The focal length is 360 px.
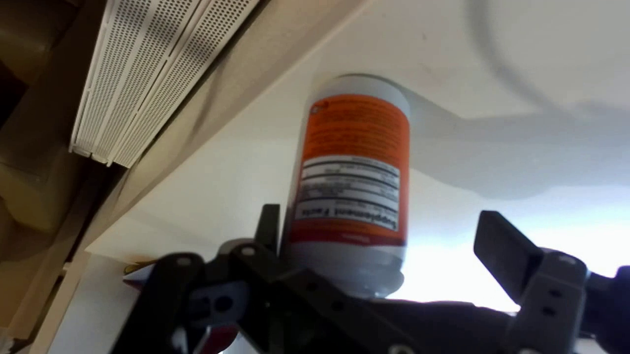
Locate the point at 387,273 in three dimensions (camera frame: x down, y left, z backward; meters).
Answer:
(0.034, -0.026, -0.131)

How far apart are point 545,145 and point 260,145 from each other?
0.512ft

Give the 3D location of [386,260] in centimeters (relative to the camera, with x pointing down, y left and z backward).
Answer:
(3.0, -2.6, -13.1)

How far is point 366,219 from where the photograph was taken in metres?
0.131

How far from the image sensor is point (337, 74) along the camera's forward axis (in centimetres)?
15.9

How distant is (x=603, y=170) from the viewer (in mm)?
188

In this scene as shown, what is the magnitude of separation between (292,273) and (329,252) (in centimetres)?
3.3

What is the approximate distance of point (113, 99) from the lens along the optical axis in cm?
53.1

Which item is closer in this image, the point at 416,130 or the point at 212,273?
the point at 212,273

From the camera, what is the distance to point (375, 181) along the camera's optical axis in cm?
13.8

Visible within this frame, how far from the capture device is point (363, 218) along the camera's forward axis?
131mm

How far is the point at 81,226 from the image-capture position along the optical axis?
1.245 metres

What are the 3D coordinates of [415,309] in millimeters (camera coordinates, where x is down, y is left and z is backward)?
(34, -26, -94)

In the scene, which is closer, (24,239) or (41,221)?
(41,221)

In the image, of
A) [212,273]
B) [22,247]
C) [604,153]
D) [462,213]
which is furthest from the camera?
[22,247]

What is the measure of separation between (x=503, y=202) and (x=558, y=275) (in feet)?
0.475

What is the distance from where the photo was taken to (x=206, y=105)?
0.393 m

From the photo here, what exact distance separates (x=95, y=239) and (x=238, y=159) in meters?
0.514

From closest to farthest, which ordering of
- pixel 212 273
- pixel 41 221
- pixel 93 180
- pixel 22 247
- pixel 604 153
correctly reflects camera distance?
1. pixel 212 273
2. pixel 604 153
3. pixel 41 221
4. pixel 22 247
5. pixel 93 180

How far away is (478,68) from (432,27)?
28 mm

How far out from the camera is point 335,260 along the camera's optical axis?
4.99 inches

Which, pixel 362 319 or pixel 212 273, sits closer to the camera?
pixel 362 319

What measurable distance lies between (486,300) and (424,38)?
1.445ft
